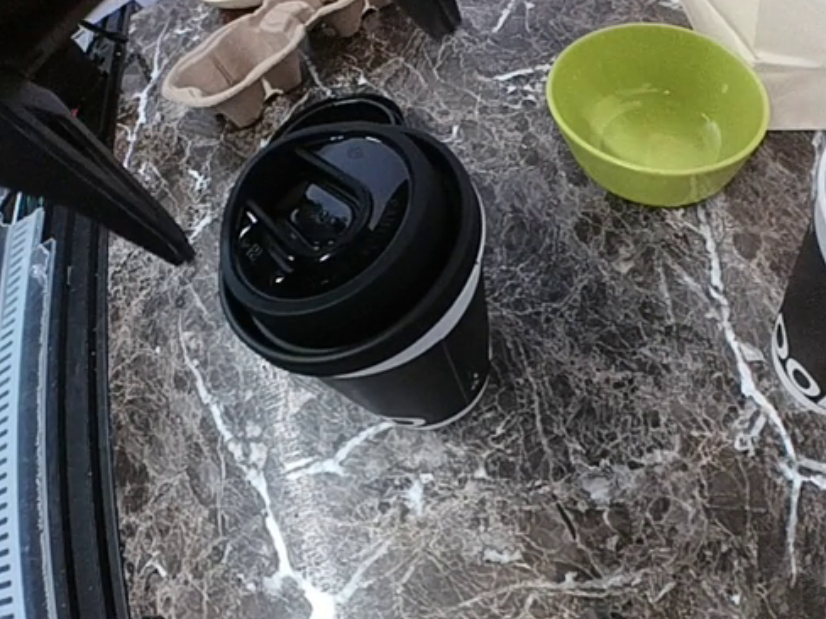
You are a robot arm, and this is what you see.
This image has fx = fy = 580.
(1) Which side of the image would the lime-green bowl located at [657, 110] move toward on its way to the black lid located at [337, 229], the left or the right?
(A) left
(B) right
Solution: A
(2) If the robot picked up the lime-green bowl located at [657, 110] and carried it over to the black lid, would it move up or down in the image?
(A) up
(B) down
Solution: B
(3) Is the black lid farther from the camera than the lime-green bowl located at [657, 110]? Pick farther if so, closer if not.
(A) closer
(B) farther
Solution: A
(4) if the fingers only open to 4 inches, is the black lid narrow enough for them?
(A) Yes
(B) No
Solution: A
